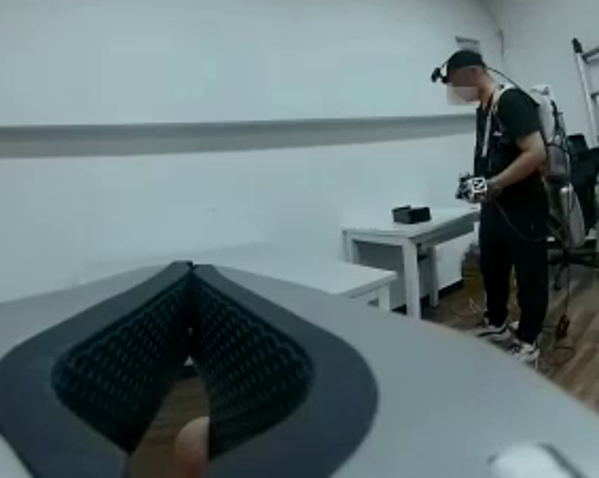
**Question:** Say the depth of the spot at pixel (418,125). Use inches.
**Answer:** Approximately 95.6 in.

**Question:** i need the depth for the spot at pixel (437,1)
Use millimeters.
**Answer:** Maybe 2421 mm.

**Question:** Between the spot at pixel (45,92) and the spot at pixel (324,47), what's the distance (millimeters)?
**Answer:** Just about 1757 mm.

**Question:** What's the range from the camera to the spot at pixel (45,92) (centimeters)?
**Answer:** That's 115.7 cm.

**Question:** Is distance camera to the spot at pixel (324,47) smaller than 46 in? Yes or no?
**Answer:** no

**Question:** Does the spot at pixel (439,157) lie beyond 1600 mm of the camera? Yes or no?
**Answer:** yes

